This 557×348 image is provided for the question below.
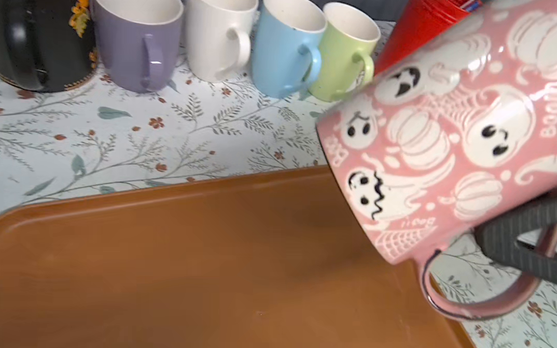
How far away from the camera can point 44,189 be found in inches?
12.19

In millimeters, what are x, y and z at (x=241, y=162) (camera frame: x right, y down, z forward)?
(-41, -11, 398)

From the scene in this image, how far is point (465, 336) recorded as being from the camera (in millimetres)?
329

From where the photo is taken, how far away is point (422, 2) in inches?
19.88

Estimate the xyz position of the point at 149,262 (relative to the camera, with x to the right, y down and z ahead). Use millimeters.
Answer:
(-108, 70, 293)

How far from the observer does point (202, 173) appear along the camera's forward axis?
1.221ft

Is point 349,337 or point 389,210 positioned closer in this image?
point 389,210

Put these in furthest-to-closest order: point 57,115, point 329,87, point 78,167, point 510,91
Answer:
point 329,87
point 57,115
point 78,167
point 510,91

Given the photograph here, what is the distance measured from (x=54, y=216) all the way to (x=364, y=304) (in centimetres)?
28.3

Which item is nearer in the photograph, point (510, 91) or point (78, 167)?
point (510, 91)

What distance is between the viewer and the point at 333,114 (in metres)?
0.17

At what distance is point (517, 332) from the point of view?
0.37 meters

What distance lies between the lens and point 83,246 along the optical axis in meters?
0.28

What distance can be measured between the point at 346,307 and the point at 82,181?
26.7cm

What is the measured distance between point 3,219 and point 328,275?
274 mm

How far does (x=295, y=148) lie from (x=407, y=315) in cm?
21.8

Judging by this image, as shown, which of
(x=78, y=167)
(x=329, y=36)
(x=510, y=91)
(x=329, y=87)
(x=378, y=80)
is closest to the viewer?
(x=510, y=91)

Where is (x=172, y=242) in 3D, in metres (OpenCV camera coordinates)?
(-0.094, 0.058, 0.309)

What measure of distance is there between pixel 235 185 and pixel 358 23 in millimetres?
292

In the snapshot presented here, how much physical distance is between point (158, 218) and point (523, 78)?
286 millimetres

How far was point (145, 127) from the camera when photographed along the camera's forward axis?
0.39m

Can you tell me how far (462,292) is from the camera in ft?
1.24

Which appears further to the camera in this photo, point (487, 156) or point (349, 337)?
point (349, 337)
